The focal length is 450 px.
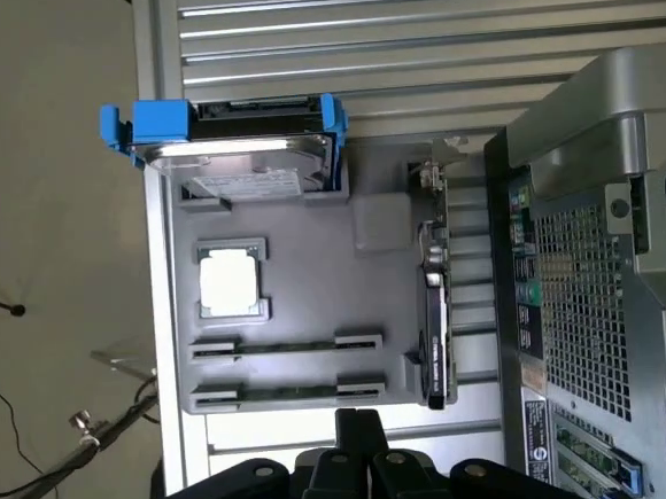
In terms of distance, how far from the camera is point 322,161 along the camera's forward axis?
0.248 m

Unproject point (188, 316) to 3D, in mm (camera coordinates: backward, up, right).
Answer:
(-352, -52, -114)

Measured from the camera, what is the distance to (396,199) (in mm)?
225

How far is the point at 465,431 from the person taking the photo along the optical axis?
1.185 feet

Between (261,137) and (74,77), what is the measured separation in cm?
131.3

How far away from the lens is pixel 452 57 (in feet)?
1.240

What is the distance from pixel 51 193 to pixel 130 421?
2.914 ft

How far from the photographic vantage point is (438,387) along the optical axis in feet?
0.944

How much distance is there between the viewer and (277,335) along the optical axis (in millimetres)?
355

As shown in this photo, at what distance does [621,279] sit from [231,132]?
0.204 meters

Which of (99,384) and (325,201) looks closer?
(325,201)

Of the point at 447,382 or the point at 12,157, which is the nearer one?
the point at 447,382

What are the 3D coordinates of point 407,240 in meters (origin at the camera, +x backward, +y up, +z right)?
(-0.224, 0.005, 0.036)

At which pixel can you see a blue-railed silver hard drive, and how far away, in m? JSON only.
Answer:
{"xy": [244, 158], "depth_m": 0.232}

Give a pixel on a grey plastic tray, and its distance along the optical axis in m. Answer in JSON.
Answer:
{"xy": [312, 272], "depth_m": 0.359}

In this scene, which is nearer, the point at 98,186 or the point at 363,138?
the point at 363,138

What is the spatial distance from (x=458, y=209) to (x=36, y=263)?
1250mm

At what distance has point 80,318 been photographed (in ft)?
3.950

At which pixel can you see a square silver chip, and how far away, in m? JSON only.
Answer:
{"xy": [232, 285], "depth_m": 0.345}

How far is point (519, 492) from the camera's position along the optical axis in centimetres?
9.3
